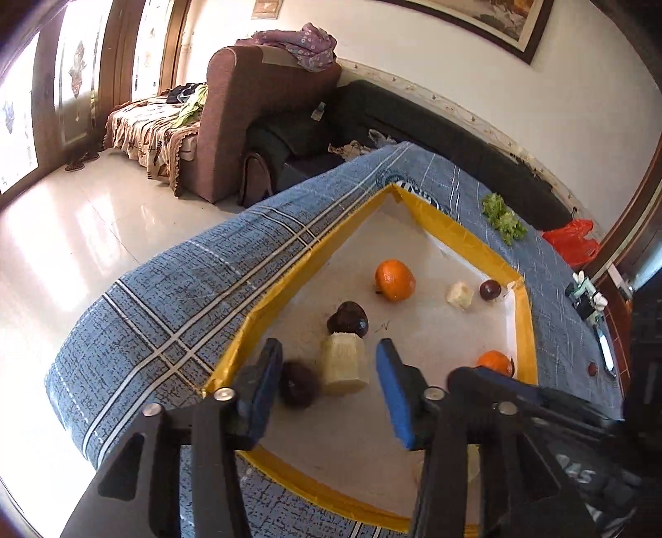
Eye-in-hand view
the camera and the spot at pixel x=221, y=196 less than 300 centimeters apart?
Yes.

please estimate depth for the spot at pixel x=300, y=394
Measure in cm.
Approximately 13.0 centimeters.

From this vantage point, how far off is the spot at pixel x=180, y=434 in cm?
Approximately 6.2 centimeters.

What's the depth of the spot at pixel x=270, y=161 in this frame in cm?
Approximately 116.4 centimeters.

